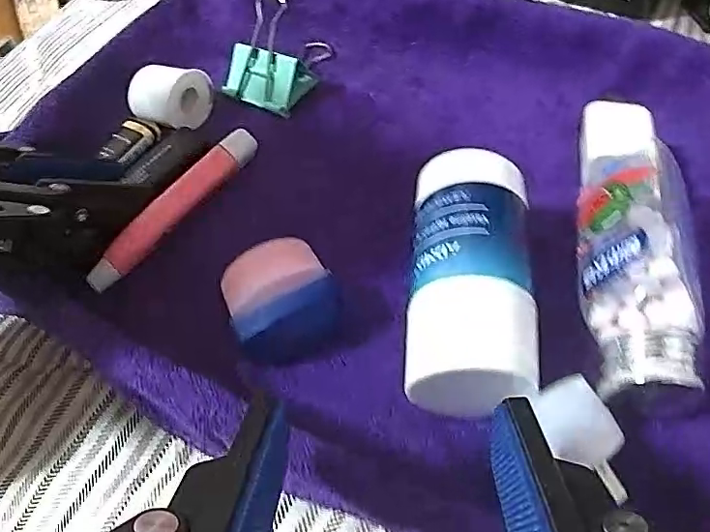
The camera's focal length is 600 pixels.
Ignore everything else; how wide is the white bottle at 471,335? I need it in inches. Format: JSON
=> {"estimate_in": 1.3}
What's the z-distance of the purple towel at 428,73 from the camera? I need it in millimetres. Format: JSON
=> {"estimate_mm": 263}
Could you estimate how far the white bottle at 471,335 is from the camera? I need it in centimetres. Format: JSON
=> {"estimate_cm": 14.6}
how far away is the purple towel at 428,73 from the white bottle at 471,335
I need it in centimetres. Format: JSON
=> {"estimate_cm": 15.7}
